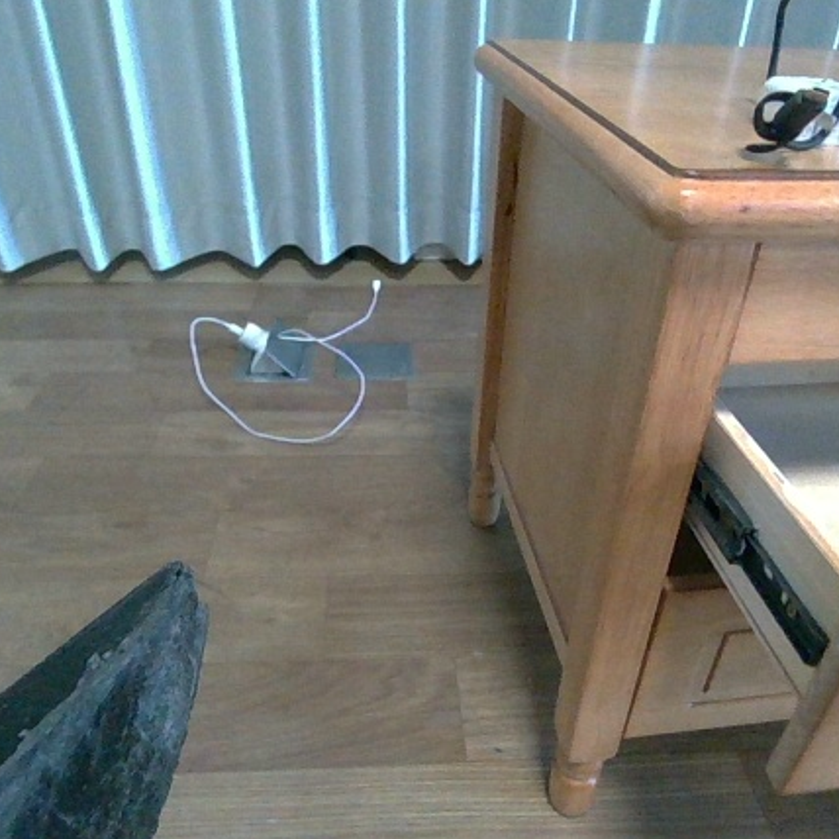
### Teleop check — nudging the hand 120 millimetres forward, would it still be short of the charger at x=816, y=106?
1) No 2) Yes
2)

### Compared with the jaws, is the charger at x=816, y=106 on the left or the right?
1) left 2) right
2)

